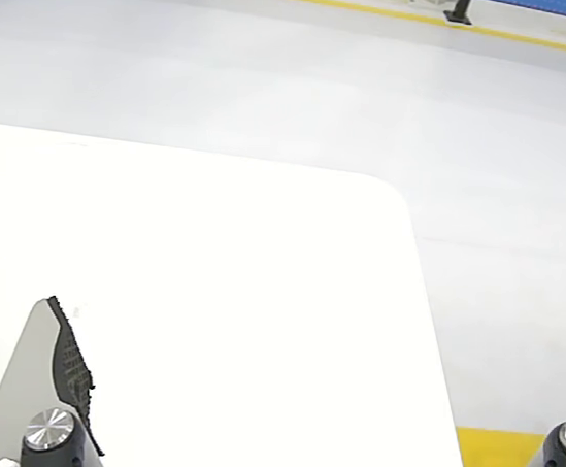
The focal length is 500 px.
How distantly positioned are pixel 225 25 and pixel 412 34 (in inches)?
37.43

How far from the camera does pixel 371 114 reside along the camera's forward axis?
1.923 metres

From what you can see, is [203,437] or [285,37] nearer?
[203,437]

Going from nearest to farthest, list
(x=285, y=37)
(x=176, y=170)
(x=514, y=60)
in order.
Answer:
(x=176, y=170) < (x=285, y=37) < (x=514, y=60)

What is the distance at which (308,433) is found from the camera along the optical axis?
0.339 metres

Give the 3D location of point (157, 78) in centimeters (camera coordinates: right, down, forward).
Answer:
(-49.9, -54.4, 188.3)

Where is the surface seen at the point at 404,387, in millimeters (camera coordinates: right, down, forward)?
(86, 124, 374)

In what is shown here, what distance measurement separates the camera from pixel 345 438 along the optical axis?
1.110 feet

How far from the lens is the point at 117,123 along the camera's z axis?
165.2 cm

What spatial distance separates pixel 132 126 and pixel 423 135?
1.026 metres

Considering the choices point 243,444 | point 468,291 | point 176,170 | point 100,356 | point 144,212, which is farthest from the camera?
point 468,291

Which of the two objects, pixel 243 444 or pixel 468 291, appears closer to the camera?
pixel 243 444

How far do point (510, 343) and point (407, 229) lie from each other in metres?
0.914

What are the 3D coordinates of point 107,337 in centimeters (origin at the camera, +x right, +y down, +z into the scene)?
(-14.2, 8.4, 37.7)

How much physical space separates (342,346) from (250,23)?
87.60 inches

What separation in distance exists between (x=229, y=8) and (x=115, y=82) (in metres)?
0.865

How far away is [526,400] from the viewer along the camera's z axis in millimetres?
1129

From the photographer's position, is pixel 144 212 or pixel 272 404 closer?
pixel 272 404

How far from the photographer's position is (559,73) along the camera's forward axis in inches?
99.07

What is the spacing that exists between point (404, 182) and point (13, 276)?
1.388 metres

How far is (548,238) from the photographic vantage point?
155.6 centimetres

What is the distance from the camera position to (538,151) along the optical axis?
1929 millimetres

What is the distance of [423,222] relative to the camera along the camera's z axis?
1.524 m
